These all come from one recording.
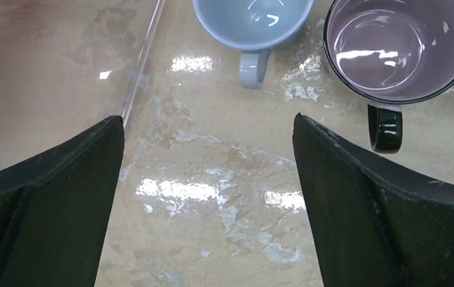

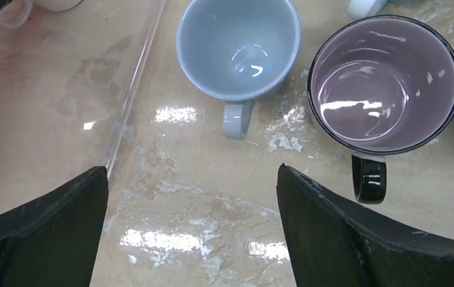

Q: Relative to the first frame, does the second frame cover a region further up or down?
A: Up
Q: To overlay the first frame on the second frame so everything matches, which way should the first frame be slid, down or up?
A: Down
